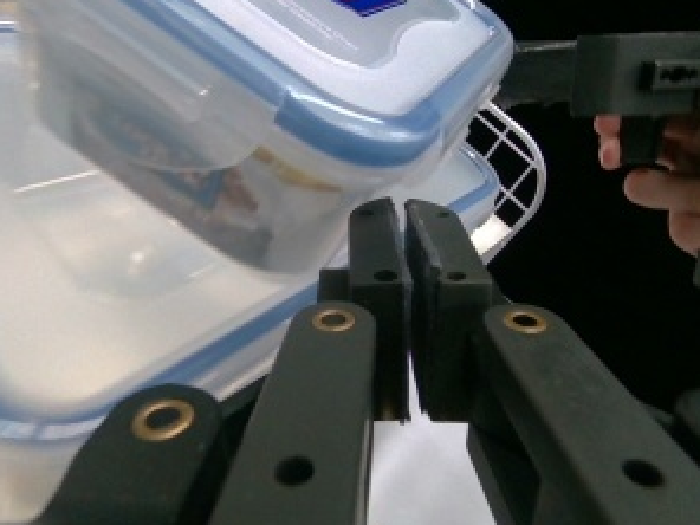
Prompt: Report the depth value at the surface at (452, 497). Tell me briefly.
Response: Approximately 41.7 centimetres.

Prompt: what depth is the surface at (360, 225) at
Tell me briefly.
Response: Depth: 10.5 centimetres.

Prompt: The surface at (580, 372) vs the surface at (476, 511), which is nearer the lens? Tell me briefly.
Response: Closer: the surface at (580, 372)

